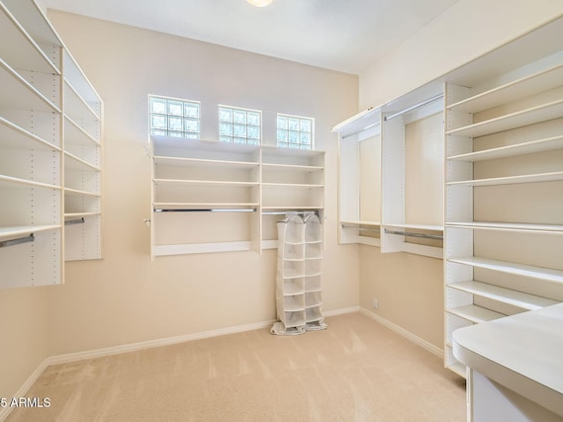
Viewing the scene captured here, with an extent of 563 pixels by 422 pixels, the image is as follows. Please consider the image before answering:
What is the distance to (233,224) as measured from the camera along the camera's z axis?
3.18 meters

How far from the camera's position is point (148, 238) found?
288 cm

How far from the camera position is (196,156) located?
300 centimetres

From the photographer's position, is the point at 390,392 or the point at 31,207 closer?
the point at 31,207

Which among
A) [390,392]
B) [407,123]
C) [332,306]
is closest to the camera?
[390,392]

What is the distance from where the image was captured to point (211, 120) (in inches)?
122

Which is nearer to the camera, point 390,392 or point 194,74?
point 390,392

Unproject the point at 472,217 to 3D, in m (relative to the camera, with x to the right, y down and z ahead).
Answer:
(1.61, 0.06, 2.22)

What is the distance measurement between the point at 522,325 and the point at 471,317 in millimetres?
1539

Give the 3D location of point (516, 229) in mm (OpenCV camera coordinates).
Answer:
(1413, 113, 1570)

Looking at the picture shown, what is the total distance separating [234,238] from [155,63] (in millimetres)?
2015

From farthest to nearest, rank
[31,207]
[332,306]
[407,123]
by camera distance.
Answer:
[332,306]
[407,123]
[31,207]

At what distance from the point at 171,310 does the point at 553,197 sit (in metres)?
3.41

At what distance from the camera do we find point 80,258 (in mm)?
2605

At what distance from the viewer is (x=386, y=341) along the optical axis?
9.33 ft

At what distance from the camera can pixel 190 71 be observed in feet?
9.92

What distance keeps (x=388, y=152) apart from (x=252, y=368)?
2.49 meters

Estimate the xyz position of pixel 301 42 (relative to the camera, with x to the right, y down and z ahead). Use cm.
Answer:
(23, -186, 301)

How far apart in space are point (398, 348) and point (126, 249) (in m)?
2.90

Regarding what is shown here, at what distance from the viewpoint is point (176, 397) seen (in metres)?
2.10

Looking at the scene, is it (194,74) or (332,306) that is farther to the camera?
(332,306)

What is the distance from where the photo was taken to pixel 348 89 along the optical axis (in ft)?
12.1

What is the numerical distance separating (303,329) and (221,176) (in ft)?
6.45
